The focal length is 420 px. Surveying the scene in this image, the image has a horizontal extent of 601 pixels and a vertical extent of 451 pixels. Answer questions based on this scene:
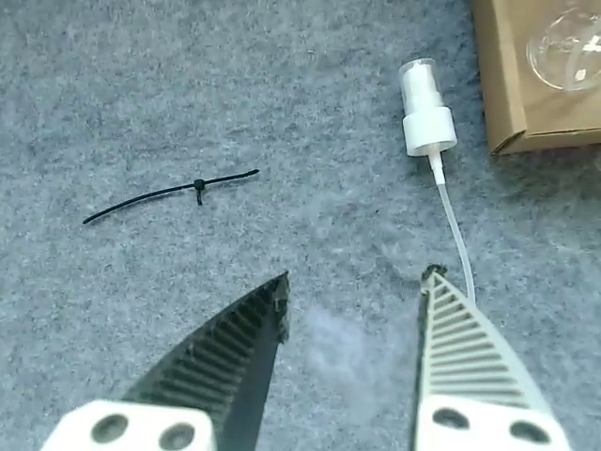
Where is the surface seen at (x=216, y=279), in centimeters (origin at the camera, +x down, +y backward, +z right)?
(3.0, -23.0, -4.5)

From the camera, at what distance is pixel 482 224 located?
201 mm

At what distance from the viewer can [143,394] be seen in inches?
3.33

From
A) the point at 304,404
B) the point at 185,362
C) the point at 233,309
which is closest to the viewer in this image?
the point at 185,362

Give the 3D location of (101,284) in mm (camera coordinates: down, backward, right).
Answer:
(34, -245, -114)

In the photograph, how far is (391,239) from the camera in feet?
0.69

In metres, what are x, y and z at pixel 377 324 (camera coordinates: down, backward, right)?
(0.049, -0.211, 0.039)

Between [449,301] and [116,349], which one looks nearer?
[449,301]

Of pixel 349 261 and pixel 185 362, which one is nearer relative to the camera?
pixel 185 362

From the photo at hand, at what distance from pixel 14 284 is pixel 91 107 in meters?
0.12

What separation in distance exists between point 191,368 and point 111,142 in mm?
191

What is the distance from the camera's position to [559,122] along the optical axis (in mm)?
192

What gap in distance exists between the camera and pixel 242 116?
0.748ft

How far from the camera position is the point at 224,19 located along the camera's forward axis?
9.09 inches

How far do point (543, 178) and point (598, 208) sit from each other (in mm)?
27

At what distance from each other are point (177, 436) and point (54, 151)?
23.2cm

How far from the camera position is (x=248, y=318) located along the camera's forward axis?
115mm

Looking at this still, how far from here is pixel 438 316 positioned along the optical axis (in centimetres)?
10.8

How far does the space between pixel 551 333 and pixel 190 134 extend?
0.673 feet

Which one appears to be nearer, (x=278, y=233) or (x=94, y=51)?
(x=278, y=233)

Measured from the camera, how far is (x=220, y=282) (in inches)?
9.04

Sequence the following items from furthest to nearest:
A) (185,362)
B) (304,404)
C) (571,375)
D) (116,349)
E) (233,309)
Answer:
(116,349)
(304,404)
(571,375)
(233,309)
(185,362)

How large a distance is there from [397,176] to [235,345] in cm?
13.5
